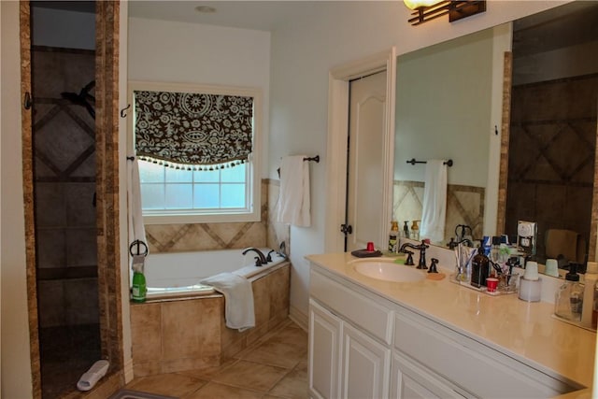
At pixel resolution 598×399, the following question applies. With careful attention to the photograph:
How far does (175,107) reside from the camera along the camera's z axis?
171 inches

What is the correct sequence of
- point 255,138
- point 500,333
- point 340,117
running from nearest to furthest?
point 500,333 < point 340,117 < point 255,138

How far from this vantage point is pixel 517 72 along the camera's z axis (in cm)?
195

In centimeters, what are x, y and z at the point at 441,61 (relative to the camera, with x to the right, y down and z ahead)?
(70, -68, 235)

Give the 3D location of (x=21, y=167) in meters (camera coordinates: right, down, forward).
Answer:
(-1.18, -0.13, 2.03)

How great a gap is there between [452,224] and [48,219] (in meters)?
3.00

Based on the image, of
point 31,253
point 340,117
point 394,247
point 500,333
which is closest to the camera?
point 500,333

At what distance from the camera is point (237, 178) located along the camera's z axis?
473cm

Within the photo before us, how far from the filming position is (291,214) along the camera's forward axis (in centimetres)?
379

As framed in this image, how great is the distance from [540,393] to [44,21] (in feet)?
13.3

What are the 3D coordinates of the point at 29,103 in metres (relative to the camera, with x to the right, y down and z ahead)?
(-1.15, -0.41, 2.05)

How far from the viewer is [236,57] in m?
4.51

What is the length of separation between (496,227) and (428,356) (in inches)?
27.2

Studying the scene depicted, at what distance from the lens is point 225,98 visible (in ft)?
14.8

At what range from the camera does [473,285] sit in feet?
6.45

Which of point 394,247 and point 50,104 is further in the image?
point 50,104

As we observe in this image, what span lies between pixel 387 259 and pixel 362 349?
0.60 m

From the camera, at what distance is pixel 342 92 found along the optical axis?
10.8ft

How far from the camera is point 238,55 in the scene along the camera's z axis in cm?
451

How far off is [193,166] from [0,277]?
2745mm

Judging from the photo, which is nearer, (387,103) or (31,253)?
(31,253)

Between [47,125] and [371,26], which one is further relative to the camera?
[47,125]

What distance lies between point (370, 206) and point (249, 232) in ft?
6.25
